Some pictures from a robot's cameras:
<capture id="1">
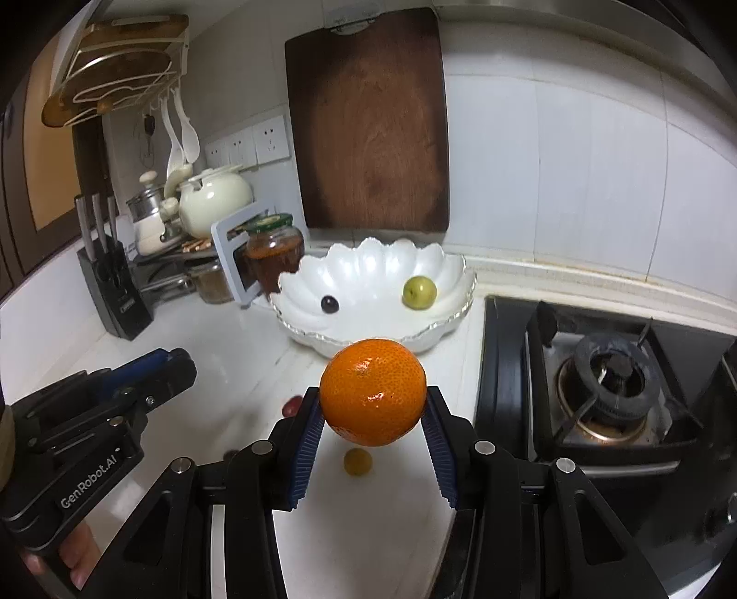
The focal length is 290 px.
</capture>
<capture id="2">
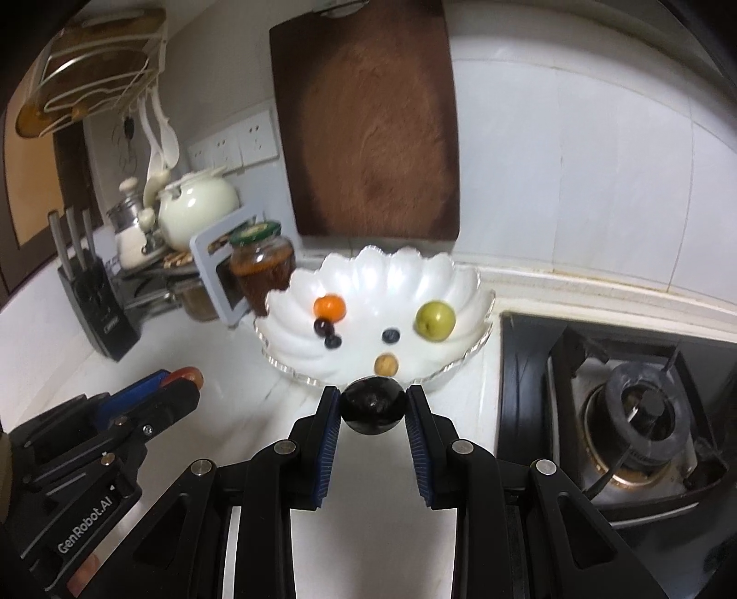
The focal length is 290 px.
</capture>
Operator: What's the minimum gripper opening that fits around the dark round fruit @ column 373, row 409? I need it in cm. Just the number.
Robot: 2.8
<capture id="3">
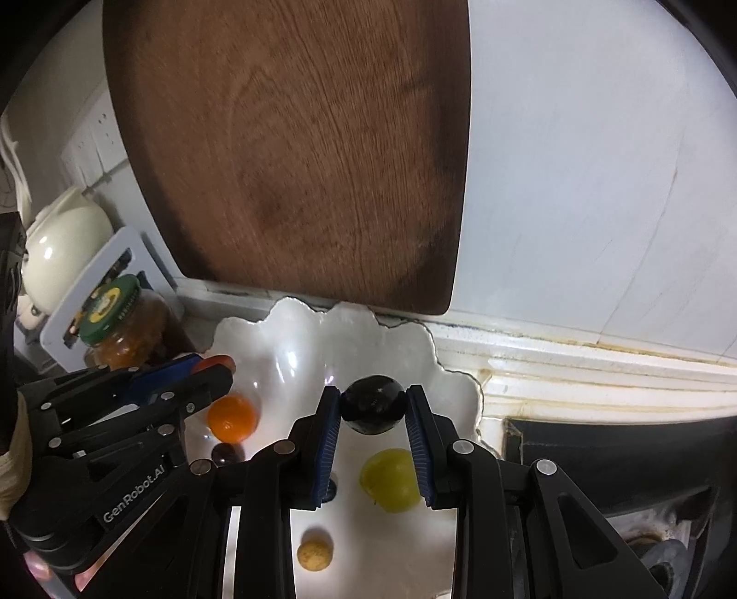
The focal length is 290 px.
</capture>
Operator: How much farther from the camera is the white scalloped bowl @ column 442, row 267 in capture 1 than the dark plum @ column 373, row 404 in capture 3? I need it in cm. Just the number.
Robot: 33.6
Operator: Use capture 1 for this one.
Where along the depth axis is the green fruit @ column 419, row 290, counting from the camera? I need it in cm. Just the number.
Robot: 38.9
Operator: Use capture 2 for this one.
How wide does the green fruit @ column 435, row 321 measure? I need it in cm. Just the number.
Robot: 4.8
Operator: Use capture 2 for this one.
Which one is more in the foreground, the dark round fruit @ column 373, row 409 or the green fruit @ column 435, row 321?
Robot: dark round fruit
